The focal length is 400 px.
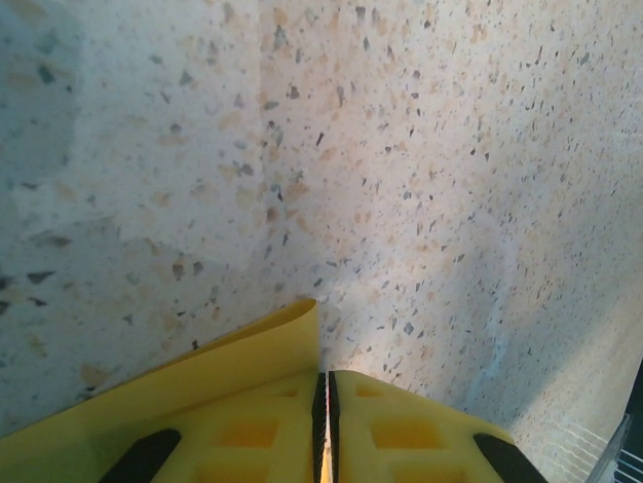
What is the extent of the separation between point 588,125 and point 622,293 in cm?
20.9

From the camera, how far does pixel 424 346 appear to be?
0.123 m

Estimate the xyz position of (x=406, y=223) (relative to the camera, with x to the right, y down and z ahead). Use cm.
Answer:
(2.1, -0.5, 10.1)

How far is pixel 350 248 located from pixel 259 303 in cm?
2.5

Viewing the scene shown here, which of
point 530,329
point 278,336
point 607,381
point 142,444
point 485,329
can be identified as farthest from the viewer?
point 607,381

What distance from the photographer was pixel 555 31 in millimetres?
126

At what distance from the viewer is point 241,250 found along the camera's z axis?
0.232 ft

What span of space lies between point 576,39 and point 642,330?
42.8cm

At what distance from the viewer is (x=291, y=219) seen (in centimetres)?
7.6

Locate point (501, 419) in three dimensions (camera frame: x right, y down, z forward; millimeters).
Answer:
(88, 87, 193)

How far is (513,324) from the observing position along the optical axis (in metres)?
0.168

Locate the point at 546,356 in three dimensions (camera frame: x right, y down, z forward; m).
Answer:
(0.122, 0.062, 0.214)

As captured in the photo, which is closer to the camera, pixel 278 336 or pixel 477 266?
pixel 278 336

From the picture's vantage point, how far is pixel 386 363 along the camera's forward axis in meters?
0.111

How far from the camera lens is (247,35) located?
6.1cm

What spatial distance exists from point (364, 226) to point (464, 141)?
1.64 inches

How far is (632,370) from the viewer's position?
461 mm

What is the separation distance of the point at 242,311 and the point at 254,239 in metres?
0.014

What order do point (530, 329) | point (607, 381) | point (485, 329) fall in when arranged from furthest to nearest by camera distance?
point (607, 381) > point (530, 329) > point (485, 329)

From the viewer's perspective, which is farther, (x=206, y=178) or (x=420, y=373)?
(x=420, y=373)

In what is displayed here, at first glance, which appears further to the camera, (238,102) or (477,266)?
(477,266)

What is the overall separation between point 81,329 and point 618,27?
20.9 centimetres

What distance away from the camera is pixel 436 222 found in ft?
0.358
